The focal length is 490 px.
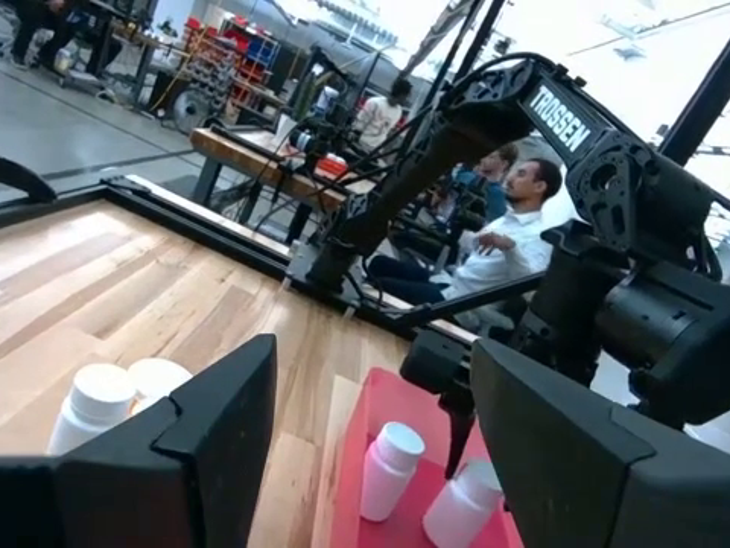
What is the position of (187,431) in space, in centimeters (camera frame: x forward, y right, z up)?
(6.3, -2.3, -2.1)

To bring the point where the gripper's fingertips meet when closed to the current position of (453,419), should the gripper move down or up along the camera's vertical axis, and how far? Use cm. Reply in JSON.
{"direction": "down", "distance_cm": 9.1}

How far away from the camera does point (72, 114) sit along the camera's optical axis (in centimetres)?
423.1

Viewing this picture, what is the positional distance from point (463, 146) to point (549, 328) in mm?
284

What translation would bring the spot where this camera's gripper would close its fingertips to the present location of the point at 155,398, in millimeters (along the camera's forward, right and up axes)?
(192, -136, -58)

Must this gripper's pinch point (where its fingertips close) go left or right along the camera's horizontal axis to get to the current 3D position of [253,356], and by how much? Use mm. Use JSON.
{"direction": "left", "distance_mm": 25}

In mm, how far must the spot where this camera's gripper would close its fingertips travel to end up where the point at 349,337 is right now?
593

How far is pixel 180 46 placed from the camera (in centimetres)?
432.4

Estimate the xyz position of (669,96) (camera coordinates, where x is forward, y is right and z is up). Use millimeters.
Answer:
(4270, 2555, 1489)

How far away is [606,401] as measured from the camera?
77 millimetres

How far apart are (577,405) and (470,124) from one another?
19.51 inches

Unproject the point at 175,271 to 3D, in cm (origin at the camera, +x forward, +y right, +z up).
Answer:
(62.6, -24.6, 0.3)

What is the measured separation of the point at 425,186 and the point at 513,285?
0.230 m

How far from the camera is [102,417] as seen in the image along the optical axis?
0.277 meters

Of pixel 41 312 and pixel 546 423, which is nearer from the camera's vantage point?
pixel 546 423

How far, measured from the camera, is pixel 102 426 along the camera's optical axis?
10.98 inches

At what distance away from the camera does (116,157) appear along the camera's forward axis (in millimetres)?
3760

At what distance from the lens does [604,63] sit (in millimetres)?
4513

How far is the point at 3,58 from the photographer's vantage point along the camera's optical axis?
4669 millimetres

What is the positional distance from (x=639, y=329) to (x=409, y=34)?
426.7 centimetres

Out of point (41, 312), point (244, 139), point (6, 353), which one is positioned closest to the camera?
point (6, 353)

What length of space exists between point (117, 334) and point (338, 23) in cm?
421.3

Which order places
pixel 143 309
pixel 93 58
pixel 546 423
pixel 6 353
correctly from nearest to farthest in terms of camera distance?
1. pixel 546 423
2. pixel 6 353
3. pixel 143 309
4. pixel 93 58

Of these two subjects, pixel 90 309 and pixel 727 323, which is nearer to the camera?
pixel 727 323

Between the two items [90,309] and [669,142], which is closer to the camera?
[90,309]

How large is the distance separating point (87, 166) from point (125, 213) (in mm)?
3083

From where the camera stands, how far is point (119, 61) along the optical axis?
4.586 metres
